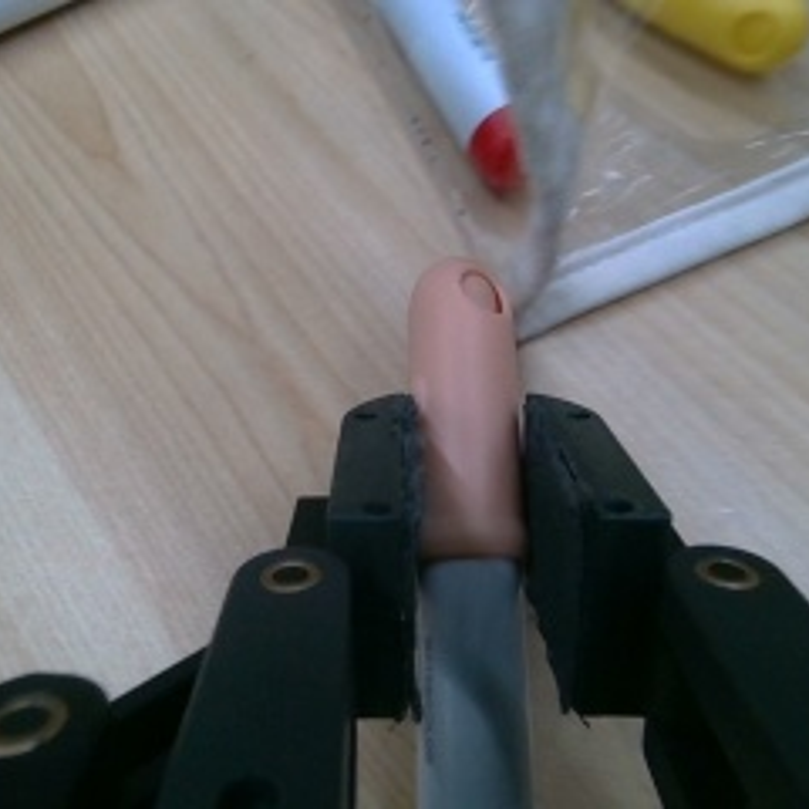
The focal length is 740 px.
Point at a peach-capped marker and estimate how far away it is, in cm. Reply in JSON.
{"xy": [463, 406], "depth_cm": 9.6}
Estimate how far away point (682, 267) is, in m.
0.135
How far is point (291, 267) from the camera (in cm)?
13.8
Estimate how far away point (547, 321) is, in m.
0.130
